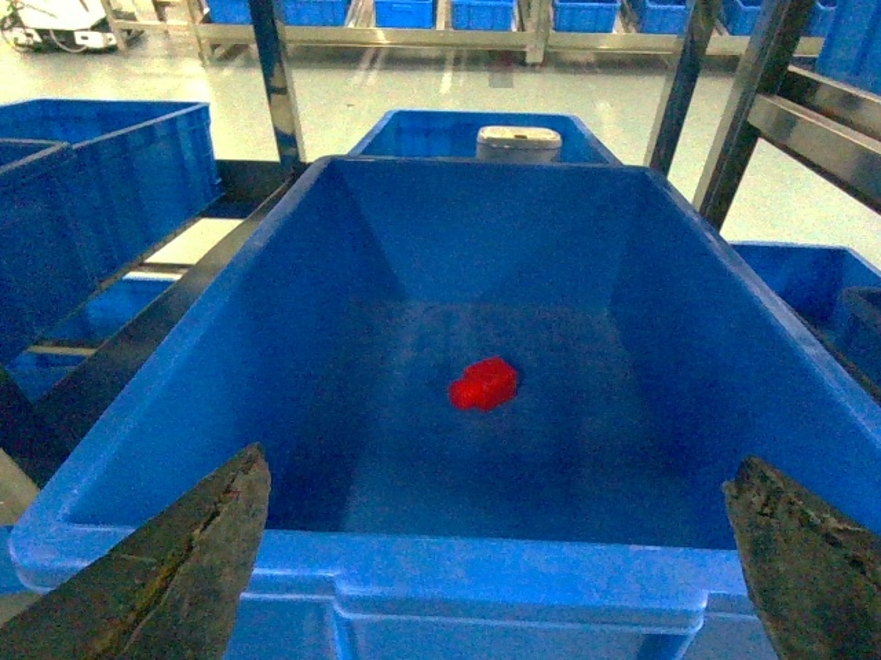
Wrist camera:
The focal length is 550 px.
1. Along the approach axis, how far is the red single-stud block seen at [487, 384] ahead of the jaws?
around 13.0 in
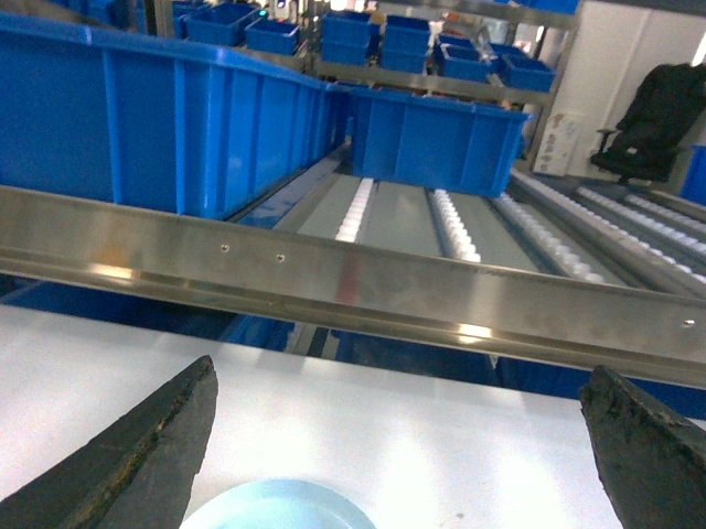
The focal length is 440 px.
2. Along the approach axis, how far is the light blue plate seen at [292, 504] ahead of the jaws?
around 5.8 in
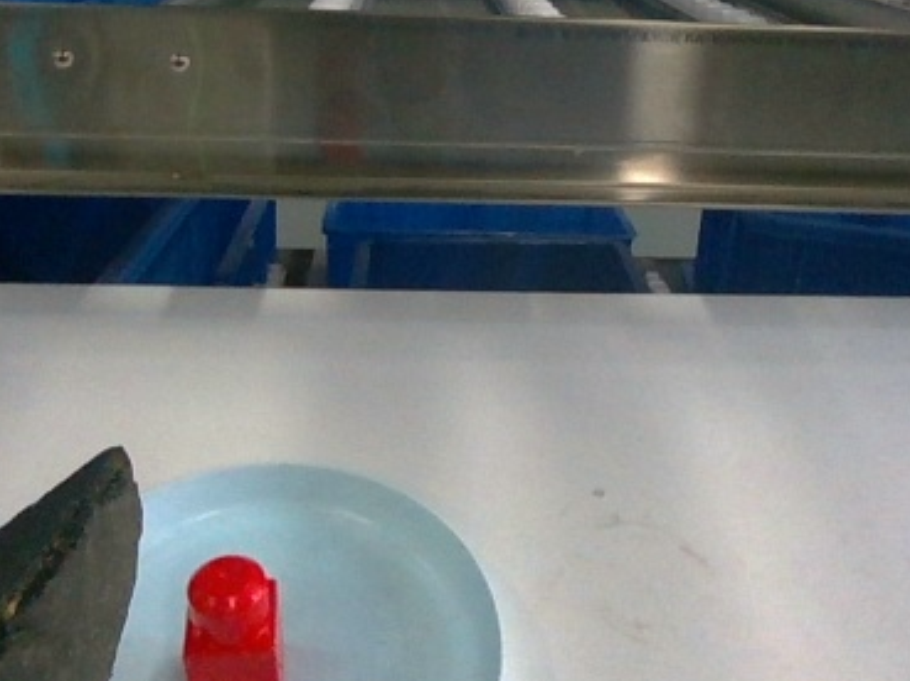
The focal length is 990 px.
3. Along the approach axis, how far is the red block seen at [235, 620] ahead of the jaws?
around 5.7 in
